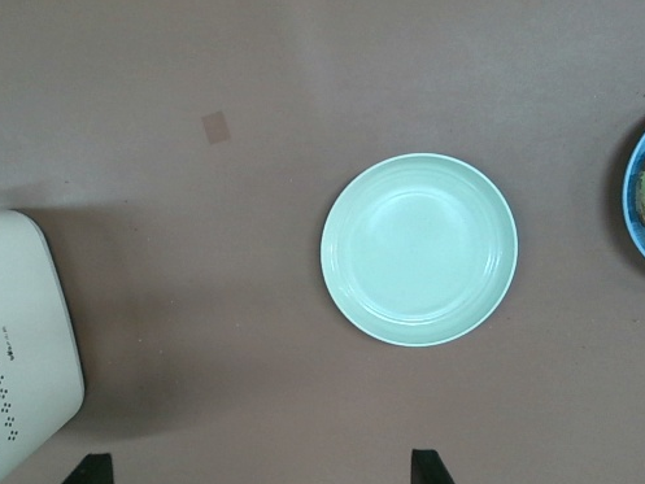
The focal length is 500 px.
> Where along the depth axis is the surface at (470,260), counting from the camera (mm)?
537 mm.
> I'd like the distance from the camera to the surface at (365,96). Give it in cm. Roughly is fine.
53 cm.
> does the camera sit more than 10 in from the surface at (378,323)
Yes.
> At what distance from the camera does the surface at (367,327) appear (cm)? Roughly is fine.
53 cm.
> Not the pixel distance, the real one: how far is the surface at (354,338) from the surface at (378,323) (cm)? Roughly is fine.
3 cm.
